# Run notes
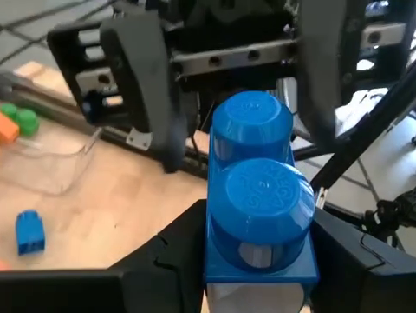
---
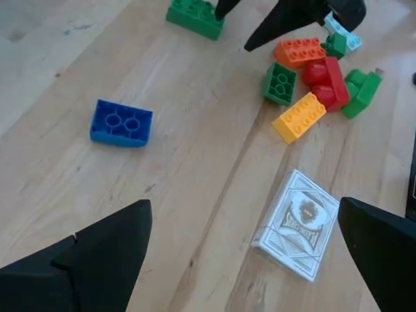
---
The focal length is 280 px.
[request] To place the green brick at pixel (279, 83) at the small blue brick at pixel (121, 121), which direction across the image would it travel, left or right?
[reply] left
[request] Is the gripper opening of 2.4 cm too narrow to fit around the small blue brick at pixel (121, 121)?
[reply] Yes
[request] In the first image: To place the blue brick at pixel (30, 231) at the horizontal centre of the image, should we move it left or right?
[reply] right
